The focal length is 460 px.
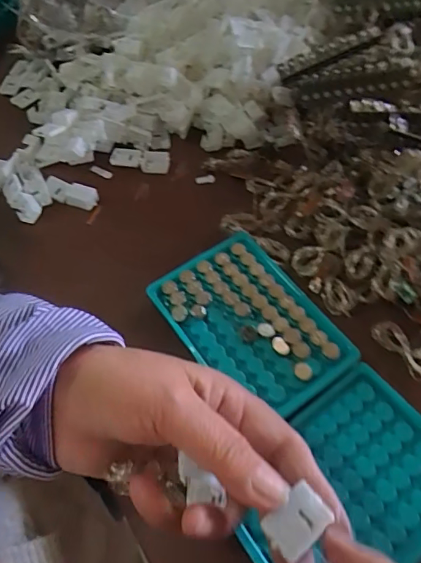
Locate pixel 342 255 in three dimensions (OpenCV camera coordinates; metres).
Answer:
(0.108, -0.022, 0.377)

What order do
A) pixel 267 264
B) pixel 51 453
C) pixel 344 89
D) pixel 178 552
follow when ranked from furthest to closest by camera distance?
pixel 344 89
pixel 267 264
pixel 178 552
pixel 51 453

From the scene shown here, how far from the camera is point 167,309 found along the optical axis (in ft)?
1.123

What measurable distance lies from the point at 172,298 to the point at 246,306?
0.055 m

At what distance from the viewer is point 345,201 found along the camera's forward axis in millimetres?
382

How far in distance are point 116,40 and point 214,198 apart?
21.0cm

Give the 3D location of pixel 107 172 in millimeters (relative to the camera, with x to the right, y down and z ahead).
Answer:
(-101, -106, 440)

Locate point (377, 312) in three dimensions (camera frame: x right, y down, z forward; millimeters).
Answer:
(124, 23, 351)

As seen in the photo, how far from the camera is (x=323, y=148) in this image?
431 millimetres

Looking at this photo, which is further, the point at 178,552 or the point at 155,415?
the point at 178,552

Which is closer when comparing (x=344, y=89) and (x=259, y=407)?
(x=259, y=407)

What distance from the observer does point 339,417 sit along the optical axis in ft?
1.026

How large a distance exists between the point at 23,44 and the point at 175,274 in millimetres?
376

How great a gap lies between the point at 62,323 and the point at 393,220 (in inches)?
10.63

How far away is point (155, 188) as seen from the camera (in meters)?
0.431

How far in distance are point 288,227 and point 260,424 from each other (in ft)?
0.651

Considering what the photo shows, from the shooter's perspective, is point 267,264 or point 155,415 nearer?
point 155,415

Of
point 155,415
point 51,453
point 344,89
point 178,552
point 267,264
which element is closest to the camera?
point 155,415

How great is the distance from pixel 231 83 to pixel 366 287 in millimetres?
233

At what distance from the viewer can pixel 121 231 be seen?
406 millimetres

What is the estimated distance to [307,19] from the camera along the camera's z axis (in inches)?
19.71

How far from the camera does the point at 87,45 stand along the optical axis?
0.499 metres

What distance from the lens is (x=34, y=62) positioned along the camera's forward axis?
525 mm
